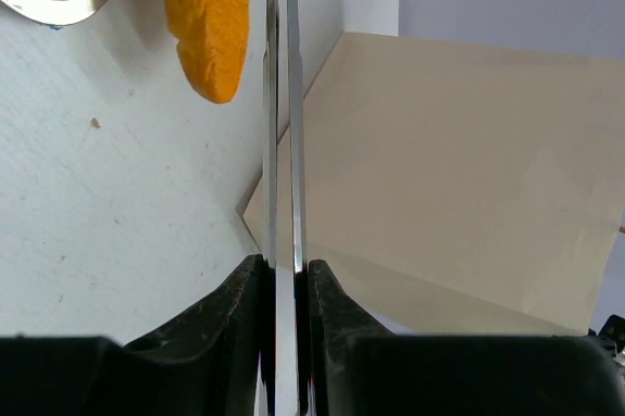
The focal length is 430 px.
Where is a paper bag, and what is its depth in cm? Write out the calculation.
Position in the image: (471, 168)
Edges: (307, 173), (622, 206)
Apparent size = √((622 - 307)² + (206 - 173)²) = 317 px
Real size ≈ 26.9 cm
Distance from the camera = focal length · real size / apparent size = 430 · 26.9 / 317 = 36.5 cm
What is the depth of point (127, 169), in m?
0.270
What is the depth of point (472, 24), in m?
0.628
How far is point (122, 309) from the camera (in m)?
0.308
